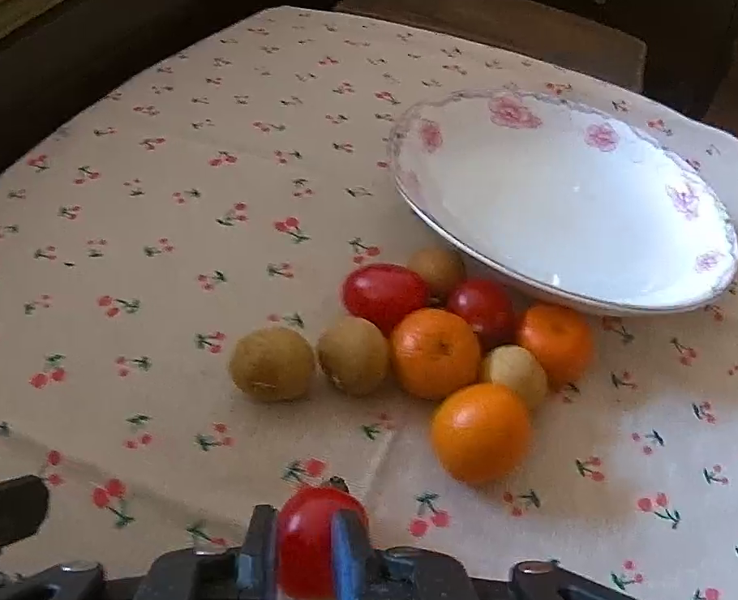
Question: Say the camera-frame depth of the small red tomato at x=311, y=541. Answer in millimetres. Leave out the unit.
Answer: 143

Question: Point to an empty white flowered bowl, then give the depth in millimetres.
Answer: x=566, y=208, 313mm

